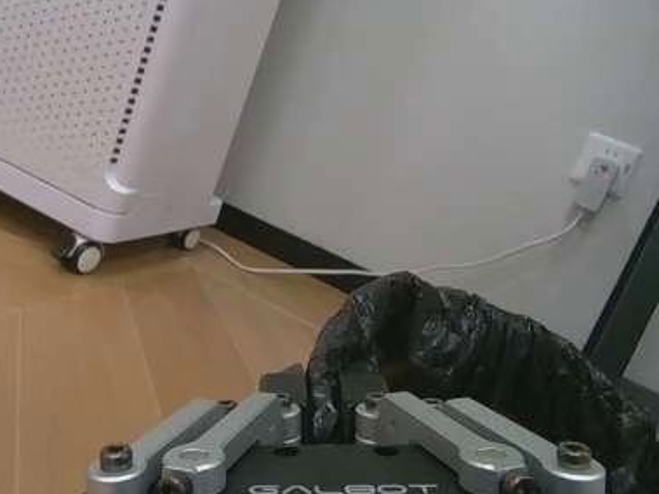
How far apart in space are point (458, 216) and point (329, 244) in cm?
25.0

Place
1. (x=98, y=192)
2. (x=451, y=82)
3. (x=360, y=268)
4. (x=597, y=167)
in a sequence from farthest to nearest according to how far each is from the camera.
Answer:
(x=360, y=268) → (x=451, y=82) → (x=597, y=167) → (x=98, y=192)

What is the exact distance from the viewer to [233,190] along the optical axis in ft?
4.533

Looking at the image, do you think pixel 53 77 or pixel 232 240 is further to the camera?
pixel 232 240

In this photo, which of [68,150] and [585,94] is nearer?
[68,150]

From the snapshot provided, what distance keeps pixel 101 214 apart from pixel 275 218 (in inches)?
19.05

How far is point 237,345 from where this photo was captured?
934mm

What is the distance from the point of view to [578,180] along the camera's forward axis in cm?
115.5

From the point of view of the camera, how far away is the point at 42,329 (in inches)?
30.35

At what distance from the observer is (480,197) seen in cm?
121.8

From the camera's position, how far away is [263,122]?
1342 millimetres

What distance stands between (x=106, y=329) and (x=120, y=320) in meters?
0.036

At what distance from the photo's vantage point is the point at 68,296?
0.871m

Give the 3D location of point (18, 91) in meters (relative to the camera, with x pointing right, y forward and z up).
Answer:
(-0.441, 0.938, 0.220)

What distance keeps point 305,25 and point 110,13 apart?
49.2cm

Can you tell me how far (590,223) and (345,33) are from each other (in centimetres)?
54.7

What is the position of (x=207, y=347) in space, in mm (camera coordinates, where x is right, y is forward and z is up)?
(-160, 893, -131)

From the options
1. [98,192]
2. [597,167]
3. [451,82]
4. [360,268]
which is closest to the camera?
[98,192]

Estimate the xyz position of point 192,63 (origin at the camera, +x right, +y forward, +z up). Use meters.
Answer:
(-0.190, 0.928, 0.252)

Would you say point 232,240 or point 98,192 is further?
point 232,240

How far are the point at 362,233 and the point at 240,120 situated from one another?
335 millimetres

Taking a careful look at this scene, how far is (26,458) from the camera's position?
22.28 inches

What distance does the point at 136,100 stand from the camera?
2.907ft
